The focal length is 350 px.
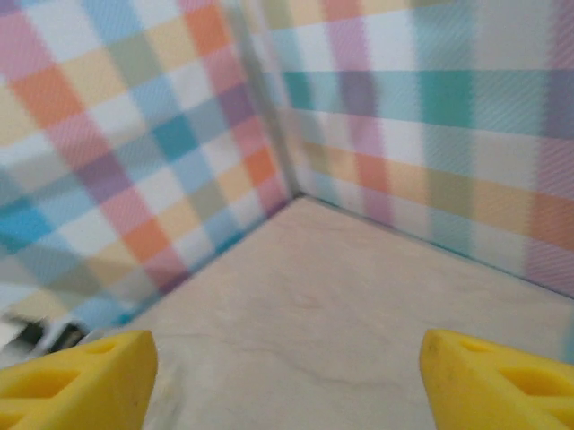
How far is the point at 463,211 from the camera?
0.625m

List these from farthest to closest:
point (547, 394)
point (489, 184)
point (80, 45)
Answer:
point (80, 45) > point (489, 184) > point (547, 394)

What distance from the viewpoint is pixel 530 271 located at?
0.584 metres

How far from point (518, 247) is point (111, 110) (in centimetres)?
78.4

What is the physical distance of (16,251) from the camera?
0.668 metres

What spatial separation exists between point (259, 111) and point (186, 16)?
269 mm

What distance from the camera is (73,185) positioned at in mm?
695

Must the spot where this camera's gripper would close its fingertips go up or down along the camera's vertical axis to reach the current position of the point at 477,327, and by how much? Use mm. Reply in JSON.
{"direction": "down", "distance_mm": 138}

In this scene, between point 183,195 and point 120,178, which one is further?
point 183,195

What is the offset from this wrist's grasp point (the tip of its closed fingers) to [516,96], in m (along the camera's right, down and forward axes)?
(0.301, -0.191, 0.359)

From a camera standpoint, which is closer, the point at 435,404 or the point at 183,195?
the point at 435,404

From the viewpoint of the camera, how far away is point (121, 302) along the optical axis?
831 millimetres

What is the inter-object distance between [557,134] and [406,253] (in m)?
0.336

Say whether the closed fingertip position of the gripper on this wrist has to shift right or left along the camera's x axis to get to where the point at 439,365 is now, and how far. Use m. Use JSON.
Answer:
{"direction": "right", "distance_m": 0.036}

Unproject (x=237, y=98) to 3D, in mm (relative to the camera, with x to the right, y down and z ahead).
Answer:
(-111, -285, 854)

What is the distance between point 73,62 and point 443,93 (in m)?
0.639

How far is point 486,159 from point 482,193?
6.5 centimetres

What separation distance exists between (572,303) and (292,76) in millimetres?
655

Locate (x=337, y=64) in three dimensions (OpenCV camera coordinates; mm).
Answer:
(102, -284, 654)

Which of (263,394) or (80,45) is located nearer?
(263,394)

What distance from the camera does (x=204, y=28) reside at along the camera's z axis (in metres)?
0.756

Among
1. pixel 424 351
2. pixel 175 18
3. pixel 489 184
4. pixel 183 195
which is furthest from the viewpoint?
pixel 183 195

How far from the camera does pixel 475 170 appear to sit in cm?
55.8

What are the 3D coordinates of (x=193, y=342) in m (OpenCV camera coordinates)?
(-0.176, 0.248, 0.689)

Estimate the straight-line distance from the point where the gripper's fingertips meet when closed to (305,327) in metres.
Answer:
0.573

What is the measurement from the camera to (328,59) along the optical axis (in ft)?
2.179

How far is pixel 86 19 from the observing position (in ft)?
2.063
